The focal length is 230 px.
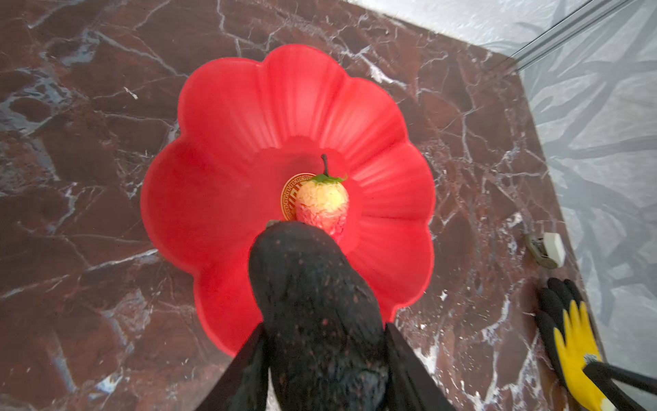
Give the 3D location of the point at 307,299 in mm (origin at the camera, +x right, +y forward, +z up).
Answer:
(-7, 76, -29)

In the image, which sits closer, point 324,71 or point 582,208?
point 324,71

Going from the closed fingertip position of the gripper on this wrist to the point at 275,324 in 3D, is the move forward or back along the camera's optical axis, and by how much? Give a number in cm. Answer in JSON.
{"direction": "back", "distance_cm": 1.8}

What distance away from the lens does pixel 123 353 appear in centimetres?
16.1

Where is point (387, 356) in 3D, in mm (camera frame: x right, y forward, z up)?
(21, 79, -49)

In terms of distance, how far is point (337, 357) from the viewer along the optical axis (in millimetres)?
69

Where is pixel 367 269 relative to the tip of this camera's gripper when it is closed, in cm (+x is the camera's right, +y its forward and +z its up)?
(4.2, 14.5, -1.2)

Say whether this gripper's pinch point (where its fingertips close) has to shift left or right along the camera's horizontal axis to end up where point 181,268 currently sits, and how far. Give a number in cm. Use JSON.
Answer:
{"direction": "left", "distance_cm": 8.9}

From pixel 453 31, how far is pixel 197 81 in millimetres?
511

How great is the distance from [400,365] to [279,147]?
0.679ft

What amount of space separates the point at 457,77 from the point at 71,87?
506 millimetres

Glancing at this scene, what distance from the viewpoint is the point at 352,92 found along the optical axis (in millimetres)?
240

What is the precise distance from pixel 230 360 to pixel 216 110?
187mm

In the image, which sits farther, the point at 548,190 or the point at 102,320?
the point at 548,190

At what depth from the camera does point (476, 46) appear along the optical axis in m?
0.463

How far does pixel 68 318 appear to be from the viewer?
0.501ft

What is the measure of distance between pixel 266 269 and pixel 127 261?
0.156 m

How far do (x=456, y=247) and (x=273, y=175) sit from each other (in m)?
0.270

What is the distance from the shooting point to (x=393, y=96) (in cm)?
33.1

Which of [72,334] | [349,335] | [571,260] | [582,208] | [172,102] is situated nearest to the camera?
[349,335]

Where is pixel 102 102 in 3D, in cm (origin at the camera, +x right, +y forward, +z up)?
(-17.9, 18.3, 7.5)

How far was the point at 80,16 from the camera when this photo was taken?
0.187 m

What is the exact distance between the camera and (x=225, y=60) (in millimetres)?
177

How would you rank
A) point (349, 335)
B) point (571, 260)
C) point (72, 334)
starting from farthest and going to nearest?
point (571, 260), point (72, 334), point (349, 335)

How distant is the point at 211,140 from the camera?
178 mm

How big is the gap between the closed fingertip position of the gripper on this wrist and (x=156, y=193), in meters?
0.132

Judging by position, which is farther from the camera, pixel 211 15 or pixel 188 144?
pixel 211 15
